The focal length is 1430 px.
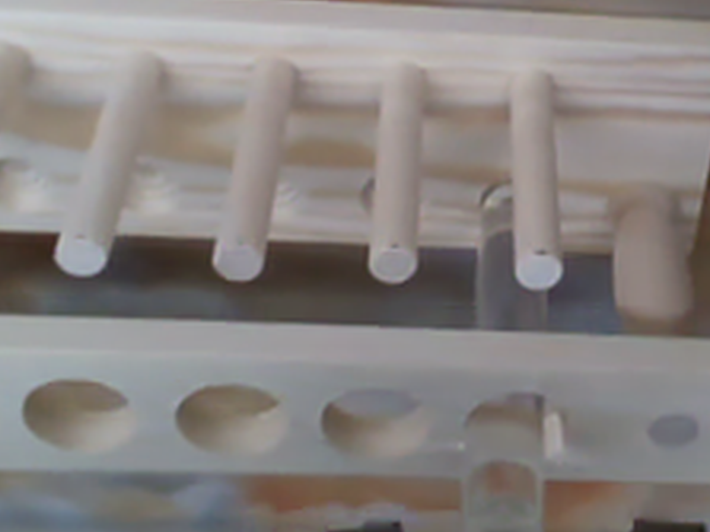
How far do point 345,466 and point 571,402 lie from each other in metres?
0.05

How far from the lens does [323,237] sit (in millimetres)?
356

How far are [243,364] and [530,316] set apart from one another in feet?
0.21

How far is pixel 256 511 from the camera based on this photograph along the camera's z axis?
0.45m

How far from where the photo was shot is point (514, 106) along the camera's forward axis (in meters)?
0.32

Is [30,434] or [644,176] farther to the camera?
[644,176]

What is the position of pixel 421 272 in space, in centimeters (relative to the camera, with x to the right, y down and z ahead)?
(1.7, 0.2, 37.8)

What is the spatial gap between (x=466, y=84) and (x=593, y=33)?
31 mm

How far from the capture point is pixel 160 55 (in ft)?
1.06

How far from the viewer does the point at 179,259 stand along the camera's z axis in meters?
0.38

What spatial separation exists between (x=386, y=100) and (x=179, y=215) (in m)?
0.07

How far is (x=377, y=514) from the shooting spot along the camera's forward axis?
447mm

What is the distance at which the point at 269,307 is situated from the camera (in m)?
0.39

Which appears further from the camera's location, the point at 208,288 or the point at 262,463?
the point at 208,288

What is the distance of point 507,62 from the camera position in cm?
31.9

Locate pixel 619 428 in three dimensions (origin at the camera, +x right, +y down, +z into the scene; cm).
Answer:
(5.4, 3.3, 29.3)

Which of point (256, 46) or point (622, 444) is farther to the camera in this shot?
point (256, 46)

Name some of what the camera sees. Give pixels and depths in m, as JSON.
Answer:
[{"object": "wooden rack", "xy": [151, 415], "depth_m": 0.296}]
